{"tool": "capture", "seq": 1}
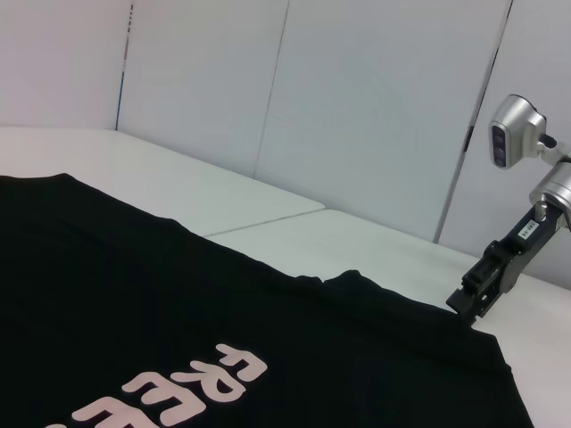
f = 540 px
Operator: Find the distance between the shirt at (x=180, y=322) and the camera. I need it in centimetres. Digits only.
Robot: 45.2
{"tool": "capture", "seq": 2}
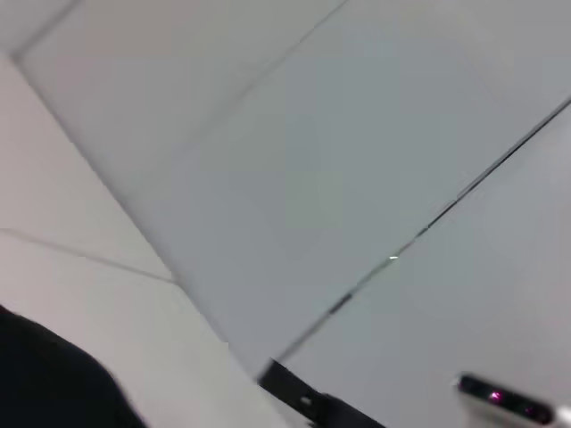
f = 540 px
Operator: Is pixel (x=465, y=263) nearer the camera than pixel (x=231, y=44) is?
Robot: Yes.
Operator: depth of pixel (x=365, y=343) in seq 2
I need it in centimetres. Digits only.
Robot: 78.1
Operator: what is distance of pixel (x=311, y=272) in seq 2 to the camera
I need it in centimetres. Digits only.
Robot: 81.8
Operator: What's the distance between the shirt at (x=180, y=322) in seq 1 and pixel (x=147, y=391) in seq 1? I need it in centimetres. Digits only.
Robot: 10.0
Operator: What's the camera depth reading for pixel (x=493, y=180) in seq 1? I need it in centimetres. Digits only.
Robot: 84.1
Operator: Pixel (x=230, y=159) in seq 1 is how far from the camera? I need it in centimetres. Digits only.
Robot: 107.6
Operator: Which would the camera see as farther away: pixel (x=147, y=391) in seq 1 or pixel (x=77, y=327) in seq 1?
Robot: pixel (x=77, y=327) in seq 1
